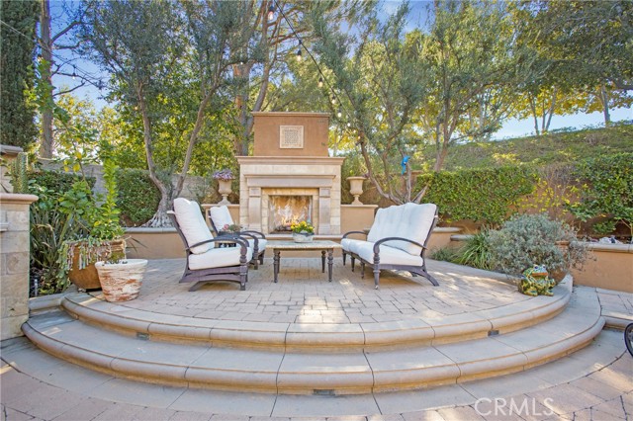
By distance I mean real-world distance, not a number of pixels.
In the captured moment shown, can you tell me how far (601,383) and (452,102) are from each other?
6.22 meters

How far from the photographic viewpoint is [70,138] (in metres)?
3.53

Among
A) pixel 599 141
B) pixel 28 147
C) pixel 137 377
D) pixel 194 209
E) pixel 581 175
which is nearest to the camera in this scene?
pixel 137 377

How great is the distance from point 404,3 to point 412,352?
278 inches

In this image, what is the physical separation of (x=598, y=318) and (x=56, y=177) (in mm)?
8736

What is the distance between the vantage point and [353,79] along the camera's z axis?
627cm

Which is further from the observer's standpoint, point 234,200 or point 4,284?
point 234,200

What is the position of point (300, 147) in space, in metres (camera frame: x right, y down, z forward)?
(-0.43, -1.67, 7.63)

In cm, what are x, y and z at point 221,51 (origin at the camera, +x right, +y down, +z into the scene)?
(-210, -349, 632)

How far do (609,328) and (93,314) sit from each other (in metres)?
5.10

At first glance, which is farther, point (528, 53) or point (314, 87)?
point (314, 87)

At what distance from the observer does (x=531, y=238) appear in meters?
3.57

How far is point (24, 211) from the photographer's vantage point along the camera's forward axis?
278 centimetres

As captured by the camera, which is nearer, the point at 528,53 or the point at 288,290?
the point at 288,290

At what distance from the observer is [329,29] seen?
21.5 feet

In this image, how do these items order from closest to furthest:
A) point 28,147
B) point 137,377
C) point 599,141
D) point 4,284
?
1. point 137,377
2. point 4,284
3. point 28,147
4. point 599,141

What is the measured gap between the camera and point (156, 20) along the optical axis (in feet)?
20.1

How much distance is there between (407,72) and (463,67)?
4.31 ft

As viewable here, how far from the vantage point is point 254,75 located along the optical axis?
930cm

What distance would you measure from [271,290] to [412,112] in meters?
5.02

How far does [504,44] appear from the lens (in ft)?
20.6

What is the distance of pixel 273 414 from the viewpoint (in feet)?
5.53

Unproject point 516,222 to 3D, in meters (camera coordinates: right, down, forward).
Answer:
(2.66, 0.16, 3.81)
